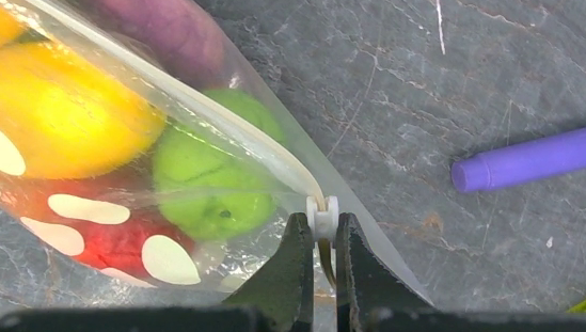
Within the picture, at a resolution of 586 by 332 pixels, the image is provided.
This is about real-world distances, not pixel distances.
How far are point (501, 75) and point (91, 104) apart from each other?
12.31 inches

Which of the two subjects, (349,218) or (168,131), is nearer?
(349,218)

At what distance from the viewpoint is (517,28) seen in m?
0.361

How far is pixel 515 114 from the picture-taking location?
14.61 inches

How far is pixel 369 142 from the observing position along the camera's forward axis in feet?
1.137

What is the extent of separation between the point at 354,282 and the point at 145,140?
0.124 m

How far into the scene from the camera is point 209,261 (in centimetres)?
19.3

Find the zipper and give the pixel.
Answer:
[203, 120]

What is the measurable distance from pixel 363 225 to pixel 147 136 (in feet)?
0.659

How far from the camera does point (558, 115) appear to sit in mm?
381

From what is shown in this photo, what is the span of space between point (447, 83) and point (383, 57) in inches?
2.29

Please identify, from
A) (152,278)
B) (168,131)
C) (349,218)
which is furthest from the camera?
(152,278)

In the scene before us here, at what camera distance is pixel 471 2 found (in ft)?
1.148

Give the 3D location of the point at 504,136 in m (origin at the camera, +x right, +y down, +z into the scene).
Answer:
(0.177, -0.025, 0.372)

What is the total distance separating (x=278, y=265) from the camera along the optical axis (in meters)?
0.099

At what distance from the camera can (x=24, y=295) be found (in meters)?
0.310

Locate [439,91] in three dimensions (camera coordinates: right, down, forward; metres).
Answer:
(0.115, -0.059, 0.354)

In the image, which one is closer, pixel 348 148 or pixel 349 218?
pixel 349 218
